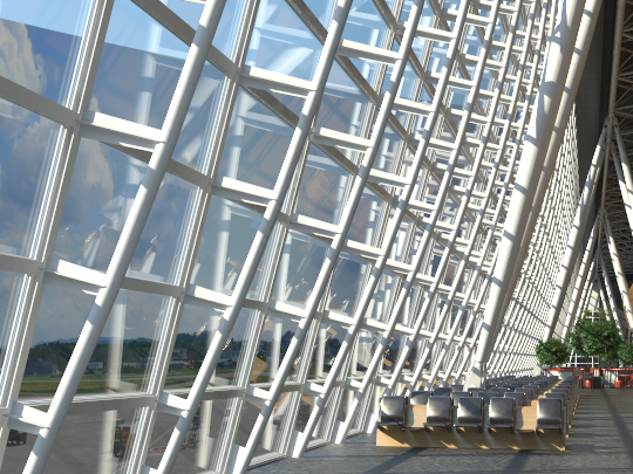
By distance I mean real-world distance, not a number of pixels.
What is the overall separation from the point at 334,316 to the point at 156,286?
6.10m

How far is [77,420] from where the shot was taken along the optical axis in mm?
9060

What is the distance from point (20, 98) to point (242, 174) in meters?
4.45

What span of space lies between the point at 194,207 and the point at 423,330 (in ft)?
44.7

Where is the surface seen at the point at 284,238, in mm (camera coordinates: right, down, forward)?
(-394, 26, 13080)

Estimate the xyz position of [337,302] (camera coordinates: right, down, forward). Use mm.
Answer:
(331, 1056, 16635)

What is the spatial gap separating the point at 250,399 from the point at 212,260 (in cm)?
254

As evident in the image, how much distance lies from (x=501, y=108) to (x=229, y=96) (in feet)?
63.2

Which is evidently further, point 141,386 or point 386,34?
point 386,34

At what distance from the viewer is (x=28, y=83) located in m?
7.37

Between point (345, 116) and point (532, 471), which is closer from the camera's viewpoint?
point (532, 471)

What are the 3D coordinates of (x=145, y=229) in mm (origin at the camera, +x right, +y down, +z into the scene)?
(-1520, -47, 9527)

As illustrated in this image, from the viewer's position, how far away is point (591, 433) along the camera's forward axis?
20.7 m

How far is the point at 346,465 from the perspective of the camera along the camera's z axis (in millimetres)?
14379

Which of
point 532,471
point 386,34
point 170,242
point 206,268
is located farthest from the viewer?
point 386,34

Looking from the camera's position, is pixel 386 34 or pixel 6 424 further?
pixel 386 34

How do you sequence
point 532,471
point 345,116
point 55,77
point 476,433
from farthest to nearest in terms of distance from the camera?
point 476,433, point 345,116, point 532,471, point 55,77

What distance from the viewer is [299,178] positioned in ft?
43.0

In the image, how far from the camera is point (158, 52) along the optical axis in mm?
9047

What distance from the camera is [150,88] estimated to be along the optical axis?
9.05 m

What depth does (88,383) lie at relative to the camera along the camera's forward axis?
9098mm

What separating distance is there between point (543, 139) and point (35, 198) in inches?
708

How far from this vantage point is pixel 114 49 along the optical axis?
835 centimetres
